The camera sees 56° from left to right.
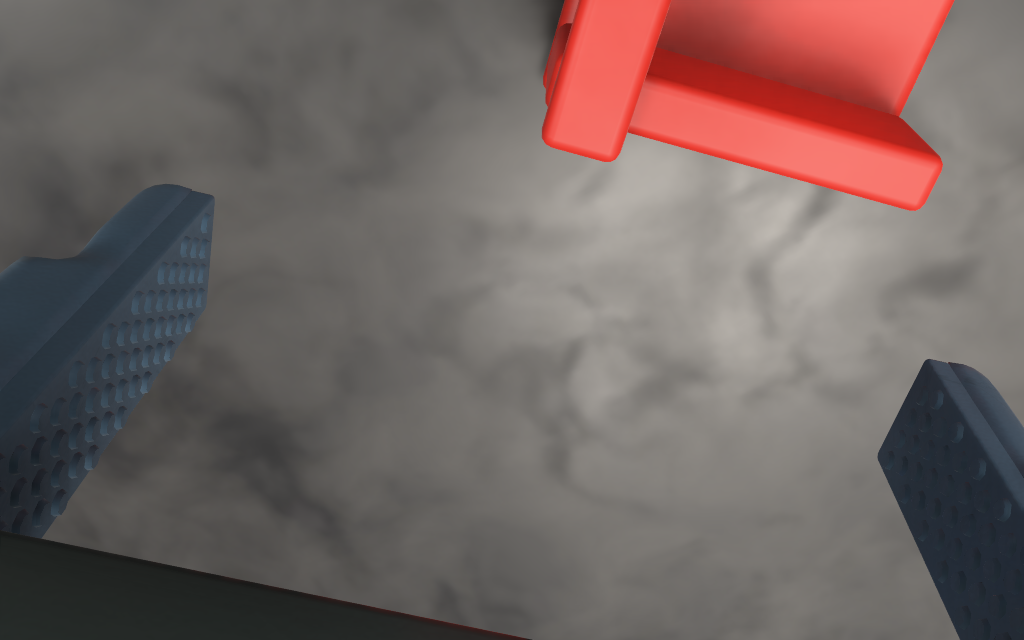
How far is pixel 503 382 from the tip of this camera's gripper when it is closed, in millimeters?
146

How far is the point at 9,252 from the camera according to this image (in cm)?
28.5

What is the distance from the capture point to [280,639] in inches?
2.40

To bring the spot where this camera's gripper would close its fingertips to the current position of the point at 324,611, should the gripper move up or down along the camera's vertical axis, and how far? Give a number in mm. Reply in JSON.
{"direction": "down", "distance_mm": 17}

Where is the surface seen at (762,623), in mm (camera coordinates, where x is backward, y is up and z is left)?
(-340, -106, -88)

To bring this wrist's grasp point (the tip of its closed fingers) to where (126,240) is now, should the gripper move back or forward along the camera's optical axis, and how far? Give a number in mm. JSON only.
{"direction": "back", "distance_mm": 27}

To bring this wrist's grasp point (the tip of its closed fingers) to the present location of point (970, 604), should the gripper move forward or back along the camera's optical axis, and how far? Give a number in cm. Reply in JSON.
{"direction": "back", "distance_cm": 2.8}

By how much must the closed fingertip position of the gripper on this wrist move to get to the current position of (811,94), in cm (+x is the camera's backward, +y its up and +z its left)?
(-8.3, 5.7, -6.5)

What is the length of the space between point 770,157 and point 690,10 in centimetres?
4.5

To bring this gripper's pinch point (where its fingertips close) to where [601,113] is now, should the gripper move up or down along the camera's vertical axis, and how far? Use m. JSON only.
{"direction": "up", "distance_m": 0.046}

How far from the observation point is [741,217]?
0.268 m

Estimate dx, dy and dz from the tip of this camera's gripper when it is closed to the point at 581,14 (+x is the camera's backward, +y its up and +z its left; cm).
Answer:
(-4.5, 6.4, -0.6)

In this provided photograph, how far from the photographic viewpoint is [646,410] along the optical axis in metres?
0.300

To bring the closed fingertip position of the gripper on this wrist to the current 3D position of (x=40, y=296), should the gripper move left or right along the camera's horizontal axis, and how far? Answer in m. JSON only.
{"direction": "left", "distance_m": 0.061}

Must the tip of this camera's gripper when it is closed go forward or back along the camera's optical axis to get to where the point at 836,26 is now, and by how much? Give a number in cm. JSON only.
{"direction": "forward", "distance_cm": 8.2}

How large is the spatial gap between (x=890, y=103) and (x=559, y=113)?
9.2cm

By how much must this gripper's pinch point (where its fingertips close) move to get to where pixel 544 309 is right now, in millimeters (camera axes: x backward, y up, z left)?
(-132, 5, -2)

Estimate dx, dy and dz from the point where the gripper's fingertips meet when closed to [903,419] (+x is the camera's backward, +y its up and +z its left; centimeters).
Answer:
(-0.1, -1.4, -5.4)

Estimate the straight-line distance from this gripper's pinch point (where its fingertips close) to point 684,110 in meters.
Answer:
0.081
